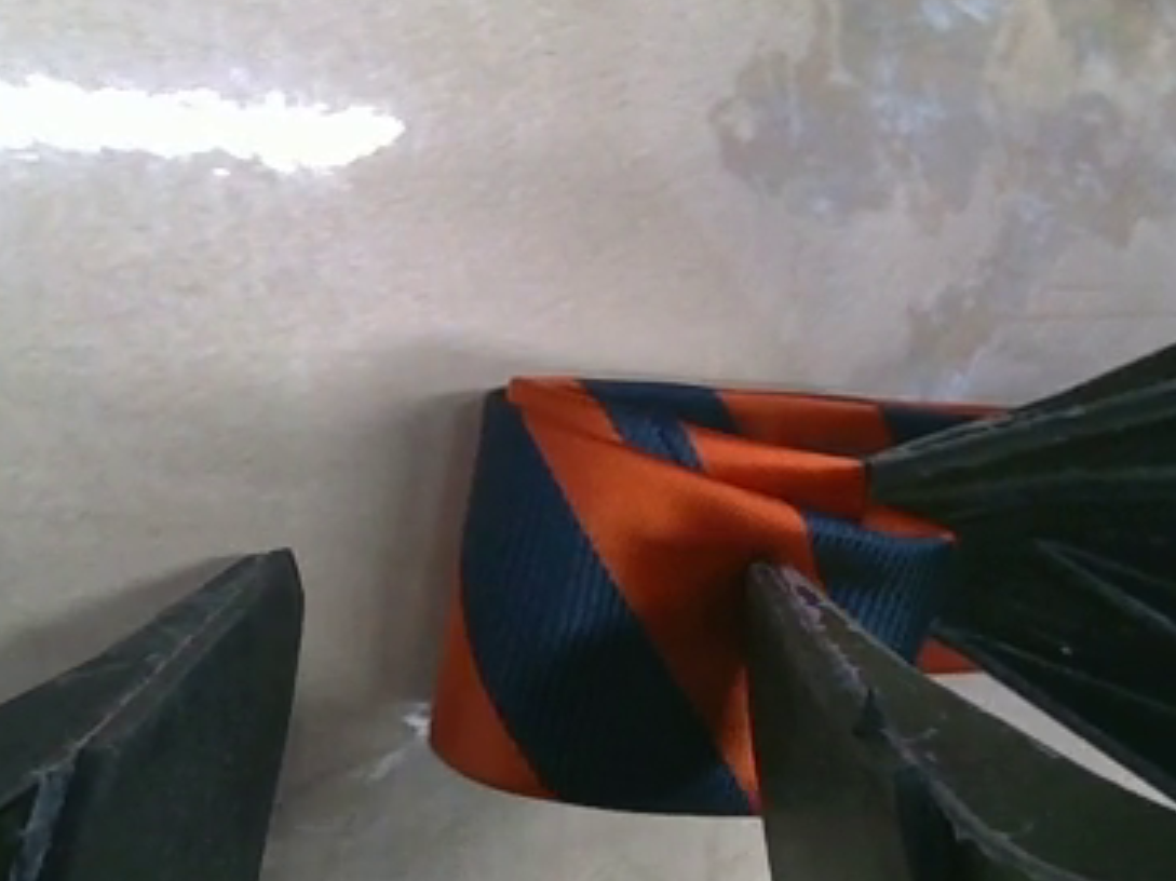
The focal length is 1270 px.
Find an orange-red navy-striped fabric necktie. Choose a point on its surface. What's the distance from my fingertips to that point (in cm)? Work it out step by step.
Where the fingertips would meet: at (517, 595), depth ~ 14.8 cm
Orange-red navy-striped fabric necktie: at (626, 503), depth ~ 14.7 cm
Forward = object depth - fingertip depth = 14.7 - 14.8 = -0.1 cm
Right of the fingertips ~ 1.3 cm
Down from the fingertips ~ -1.1 cm
Straight-line distance = sqrt(forward**2 + right**2 + down**2) = sqrt((-0.1)**2 + 1.3**2 + (-1.1)**2) = 1.7 cm
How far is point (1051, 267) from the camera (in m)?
0.232
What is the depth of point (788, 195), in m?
0.196
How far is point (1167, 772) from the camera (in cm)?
16.5
